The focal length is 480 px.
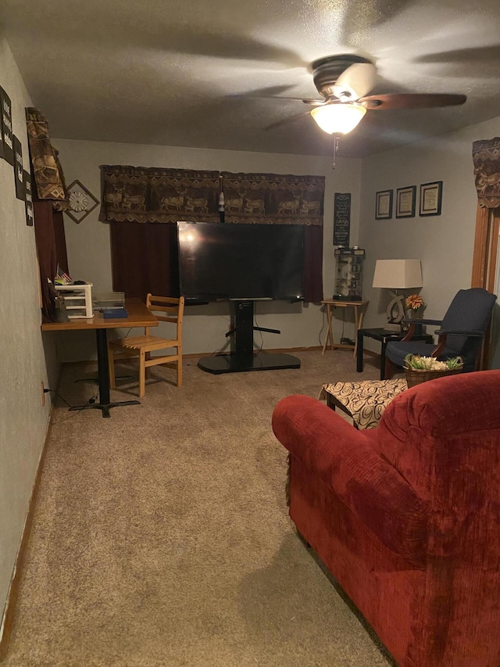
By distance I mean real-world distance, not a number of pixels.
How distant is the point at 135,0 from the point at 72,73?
108cm

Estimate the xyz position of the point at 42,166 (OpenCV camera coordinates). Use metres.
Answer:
(-1.40, -1.12, 3.27)

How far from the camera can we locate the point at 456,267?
455 cm

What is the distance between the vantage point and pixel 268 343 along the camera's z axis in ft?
19.6

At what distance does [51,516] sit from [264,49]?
2658mm

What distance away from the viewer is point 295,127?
167 inches

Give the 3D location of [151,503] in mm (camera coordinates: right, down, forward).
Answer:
(-512, 885, 2529)

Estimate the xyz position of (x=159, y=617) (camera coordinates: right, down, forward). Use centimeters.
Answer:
(-33, 103, 177)

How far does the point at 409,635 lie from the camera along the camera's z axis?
1.38 meters

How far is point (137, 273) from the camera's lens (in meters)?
5.32

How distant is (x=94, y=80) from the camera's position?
3.08 metres

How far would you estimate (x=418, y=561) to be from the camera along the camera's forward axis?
4.25ft

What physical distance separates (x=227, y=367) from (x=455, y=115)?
10.0 ft

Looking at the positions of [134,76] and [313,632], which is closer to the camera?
[313,632]

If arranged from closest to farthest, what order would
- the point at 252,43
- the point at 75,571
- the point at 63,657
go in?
the point at 63,657
the point at 75,571
the point at 252,43

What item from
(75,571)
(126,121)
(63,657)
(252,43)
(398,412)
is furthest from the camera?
(126,121)

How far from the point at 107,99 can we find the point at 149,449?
2.49 m

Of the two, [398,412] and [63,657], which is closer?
[398,412]

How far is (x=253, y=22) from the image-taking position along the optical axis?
2.28 m

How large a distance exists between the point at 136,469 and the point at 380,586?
1.76 meters

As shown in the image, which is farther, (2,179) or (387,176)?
(387,176)

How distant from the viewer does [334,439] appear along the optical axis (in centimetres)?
160

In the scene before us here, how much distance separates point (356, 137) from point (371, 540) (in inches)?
160
